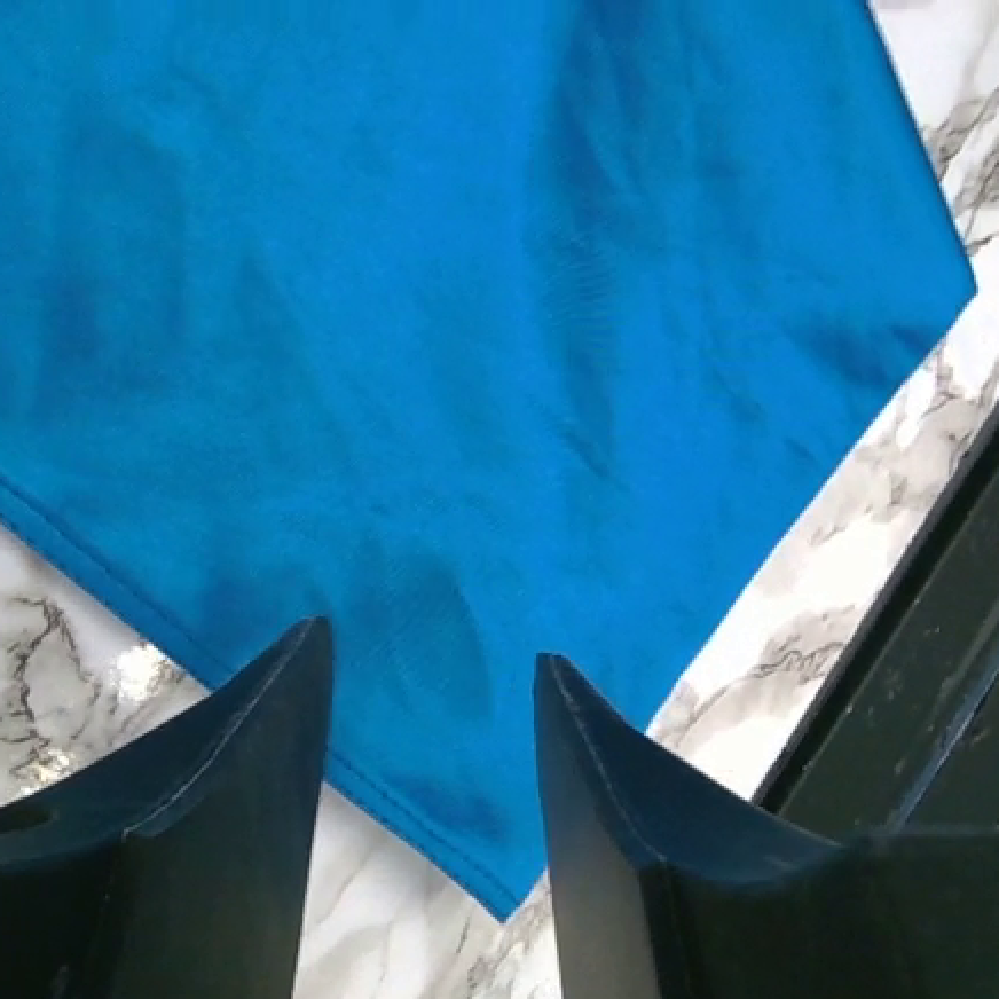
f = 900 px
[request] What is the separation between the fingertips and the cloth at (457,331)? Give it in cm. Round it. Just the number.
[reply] 10
